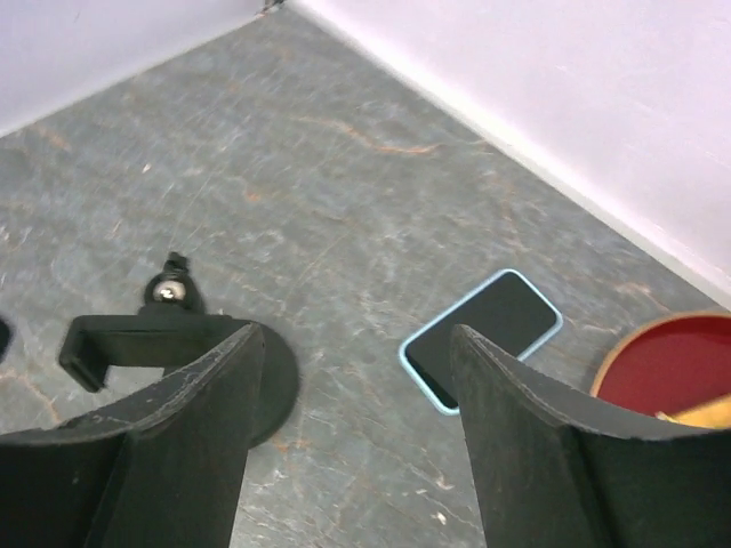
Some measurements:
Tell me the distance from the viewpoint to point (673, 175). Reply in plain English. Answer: Point (673, 175) sits 0.442 m from the camera.
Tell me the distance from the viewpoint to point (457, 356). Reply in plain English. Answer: Point (457, 356) sits 0.143 m from the camera.
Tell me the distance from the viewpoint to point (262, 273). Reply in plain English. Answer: Point (262, 273) sits 0.434 m from the camera.
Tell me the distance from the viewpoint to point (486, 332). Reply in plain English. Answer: Point (486, 332) sits 0.405 m from the camera.
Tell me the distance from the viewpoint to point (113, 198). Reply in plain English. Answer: Point (113, 198) sits 0.468 m from the camera.
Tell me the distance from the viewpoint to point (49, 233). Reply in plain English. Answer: Point (49, 233) sits 0.442 m from the camera.
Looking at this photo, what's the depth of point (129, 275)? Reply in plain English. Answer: The camera sees point (129, 275) at a depth of 0.424 m.
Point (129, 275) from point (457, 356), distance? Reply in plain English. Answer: Between point (129, 275) and point (457, 356), the distance is 0.379 m.
